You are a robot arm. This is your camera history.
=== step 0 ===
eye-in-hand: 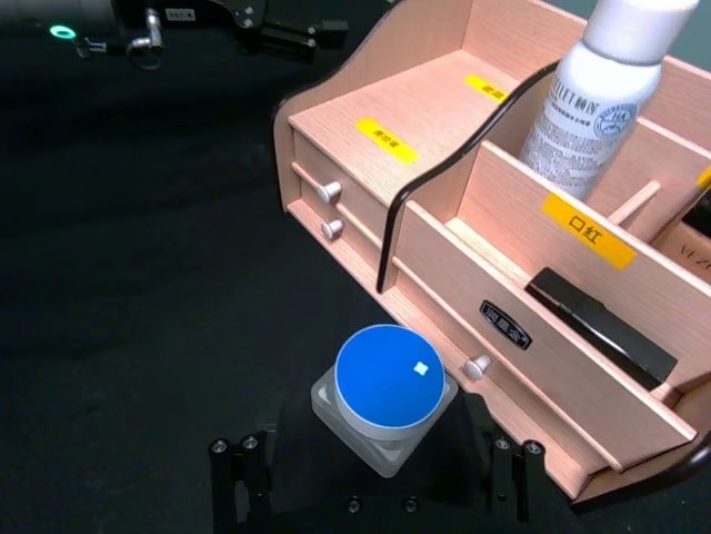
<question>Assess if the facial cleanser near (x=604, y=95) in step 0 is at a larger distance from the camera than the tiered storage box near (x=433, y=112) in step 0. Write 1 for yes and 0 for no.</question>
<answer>0</answer>
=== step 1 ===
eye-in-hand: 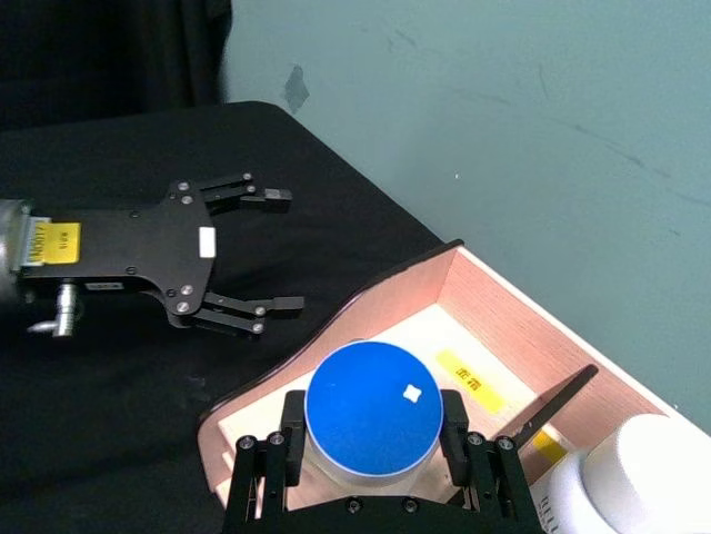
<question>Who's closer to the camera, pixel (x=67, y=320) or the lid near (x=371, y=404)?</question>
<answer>lid near (x=371, y=404)</answer>
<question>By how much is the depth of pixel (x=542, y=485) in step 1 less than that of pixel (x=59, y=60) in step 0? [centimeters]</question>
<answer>29.5</answer>
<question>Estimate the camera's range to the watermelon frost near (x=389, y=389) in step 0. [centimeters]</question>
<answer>20.7</answer>
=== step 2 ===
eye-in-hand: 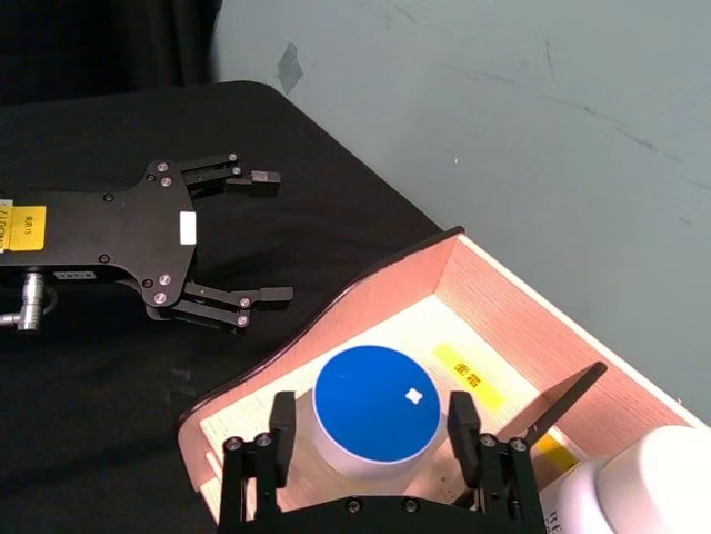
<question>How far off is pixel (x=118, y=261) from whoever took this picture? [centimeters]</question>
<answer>22.1</answer>
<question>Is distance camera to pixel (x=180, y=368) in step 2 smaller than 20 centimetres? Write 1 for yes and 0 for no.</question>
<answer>0</answer>
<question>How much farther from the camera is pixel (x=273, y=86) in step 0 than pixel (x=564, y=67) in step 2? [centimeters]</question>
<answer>11.9</answer>
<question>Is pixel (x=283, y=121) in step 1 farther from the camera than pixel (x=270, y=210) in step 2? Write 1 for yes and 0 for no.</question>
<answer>1</answer>
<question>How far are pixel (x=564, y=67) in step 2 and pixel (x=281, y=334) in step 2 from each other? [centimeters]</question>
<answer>31.5</answer>
